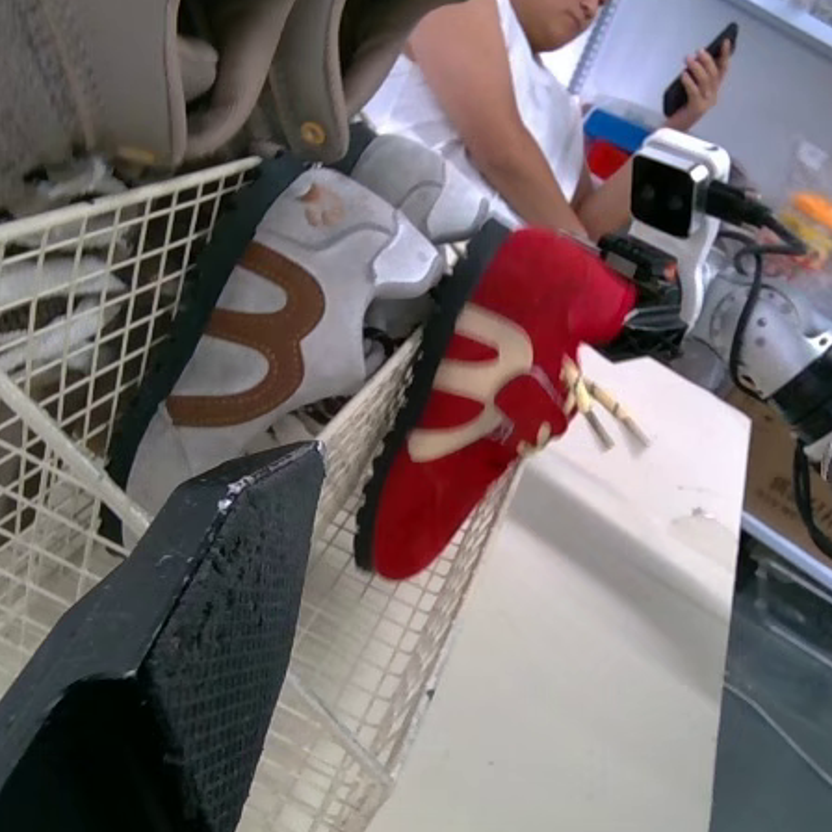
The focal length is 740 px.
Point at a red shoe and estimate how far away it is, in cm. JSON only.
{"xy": [494, 385], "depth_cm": 29.8}
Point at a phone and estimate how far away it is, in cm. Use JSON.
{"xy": [676, 93], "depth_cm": 119.7}
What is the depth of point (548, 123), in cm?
125.8
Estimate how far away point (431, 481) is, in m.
0.312
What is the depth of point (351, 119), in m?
0.293
